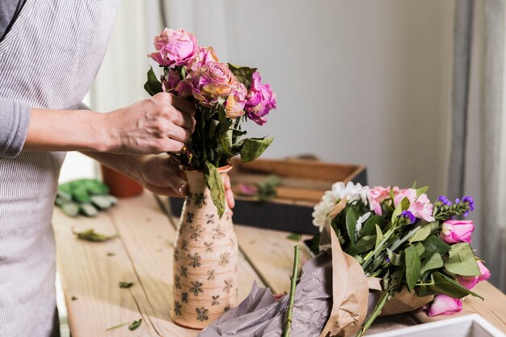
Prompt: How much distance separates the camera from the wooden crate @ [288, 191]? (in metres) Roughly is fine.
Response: 1.54 metres.

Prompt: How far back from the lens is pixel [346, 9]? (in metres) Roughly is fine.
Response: 1.93 metres.

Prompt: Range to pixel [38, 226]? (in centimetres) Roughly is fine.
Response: 109 centimetres.

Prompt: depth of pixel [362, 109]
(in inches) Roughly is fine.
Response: 79 inches.

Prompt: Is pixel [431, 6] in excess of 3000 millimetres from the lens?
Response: No.

